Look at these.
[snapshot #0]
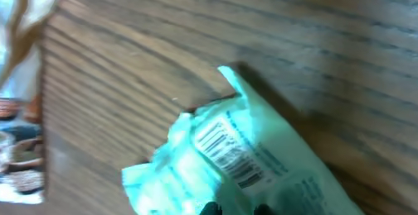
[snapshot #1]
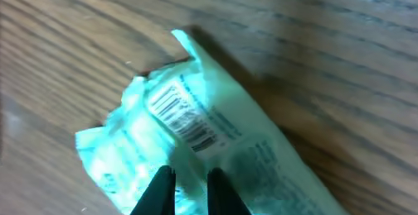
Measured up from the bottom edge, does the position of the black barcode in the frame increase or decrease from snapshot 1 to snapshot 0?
Decrease.

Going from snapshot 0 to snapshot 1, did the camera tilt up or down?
Down.

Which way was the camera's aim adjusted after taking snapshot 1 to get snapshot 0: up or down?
Up.

